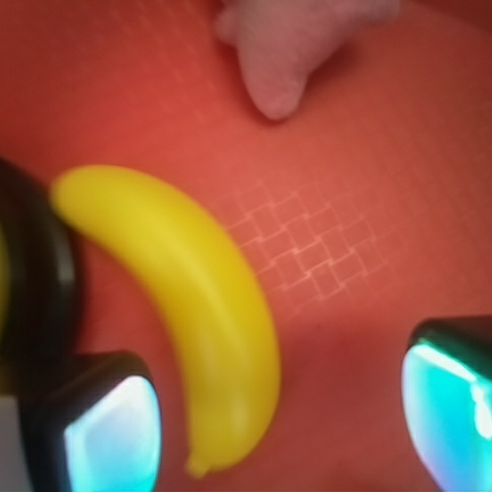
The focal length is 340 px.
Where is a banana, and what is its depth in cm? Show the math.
Position in the image: (195, 274)
Opposite edges: (116, 167), (257, 444)
Apparent span = sqrt((257 - 116)**2 + (444 - 167)**2) = 311 px
Physical span ~ 8.2 cm
Depth = focal length * physical span / apparent span = 340 * 8.2 / 311 = 9.0 cm
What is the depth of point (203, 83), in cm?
11.2
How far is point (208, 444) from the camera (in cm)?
8.4
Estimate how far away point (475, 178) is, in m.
0.124
